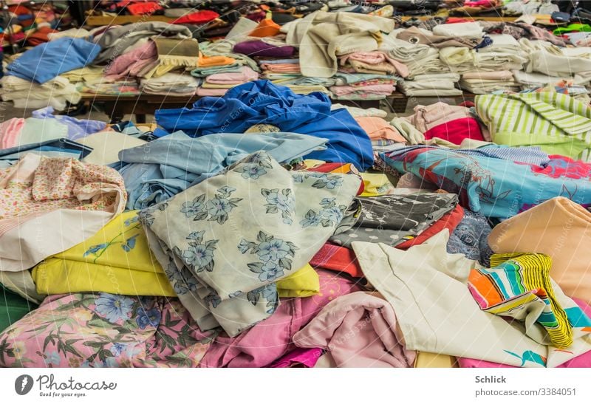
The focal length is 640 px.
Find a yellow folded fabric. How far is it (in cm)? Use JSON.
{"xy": [129, 266], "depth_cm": 146.9}
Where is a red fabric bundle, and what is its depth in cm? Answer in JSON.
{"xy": [456, 131], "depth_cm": 225.4}
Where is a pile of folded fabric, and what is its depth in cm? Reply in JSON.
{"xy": [431, 85], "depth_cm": 275.5}
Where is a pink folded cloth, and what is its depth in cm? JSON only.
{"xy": [275, 328], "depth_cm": 142.8}
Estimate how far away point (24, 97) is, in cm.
265.2
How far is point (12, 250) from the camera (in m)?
1.468
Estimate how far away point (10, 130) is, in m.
2.047
